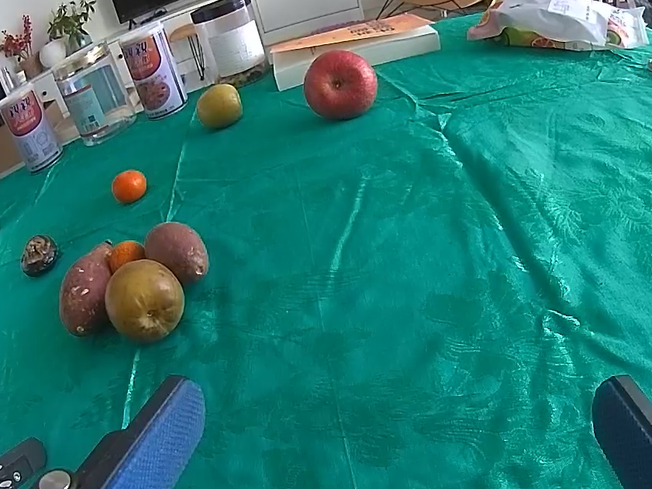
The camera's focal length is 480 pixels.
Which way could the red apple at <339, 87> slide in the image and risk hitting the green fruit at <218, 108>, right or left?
Left.
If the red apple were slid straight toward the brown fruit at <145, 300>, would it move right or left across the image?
Left.
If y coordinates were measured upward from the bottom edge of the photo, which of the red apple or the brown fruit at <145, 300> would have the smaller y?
The brown fruit.
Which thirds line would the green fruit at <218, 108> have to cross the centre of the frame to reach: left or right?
Right.
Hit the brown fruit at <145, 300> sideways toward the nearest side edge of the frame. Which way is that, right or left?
Left.
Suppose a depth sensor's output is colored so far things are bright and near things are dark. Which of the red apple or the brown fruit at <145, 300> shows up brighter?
The red apple.
